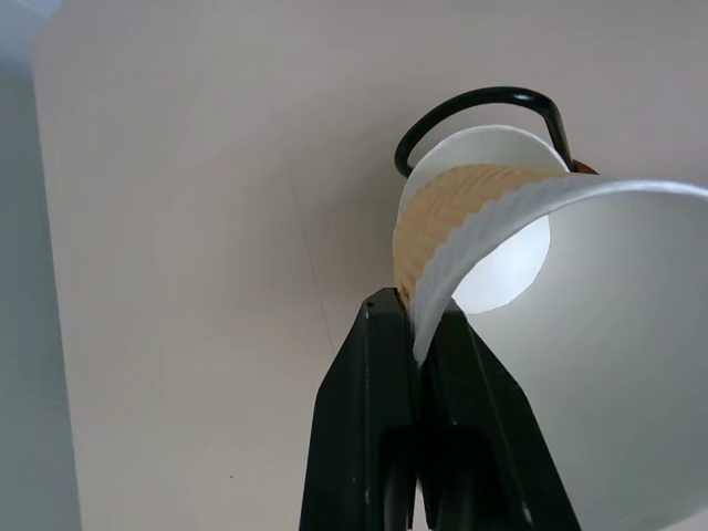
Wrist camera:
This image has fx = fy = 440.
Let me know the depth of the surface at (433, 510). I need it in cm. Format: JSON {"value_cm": 6.5}
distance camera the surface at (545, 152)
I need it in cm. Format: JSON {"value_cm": 16.3}
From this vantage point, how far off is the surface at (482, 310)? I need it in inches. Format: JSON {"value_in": 6.8}
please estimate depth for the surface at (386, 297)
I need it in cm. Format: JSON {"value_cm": 8.0}
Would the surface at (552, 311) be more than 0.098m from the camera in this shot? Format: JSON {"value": true}
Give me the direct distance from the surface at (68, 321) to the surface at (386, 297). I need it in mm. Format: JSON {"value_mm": 576}
